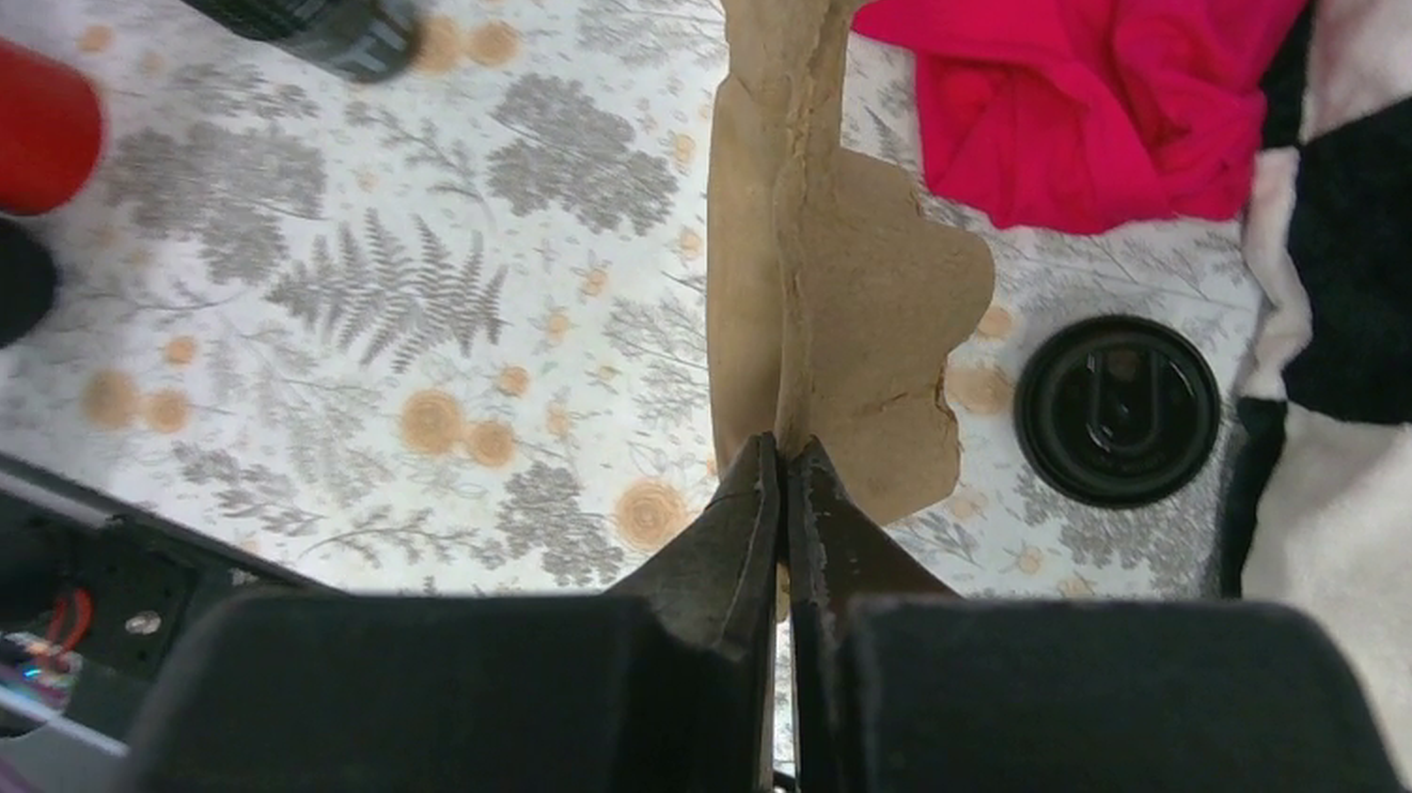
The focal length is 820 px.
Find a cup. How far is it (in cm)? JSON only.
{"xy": [42, 106], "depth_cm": 49.0}
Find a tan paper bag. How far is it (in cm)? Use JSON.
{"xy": [850, 286], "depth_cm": 14.3}
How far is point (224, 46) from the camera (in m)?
0.526
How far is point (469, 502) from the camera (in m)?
0.486
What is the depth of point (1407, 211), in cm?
34.3
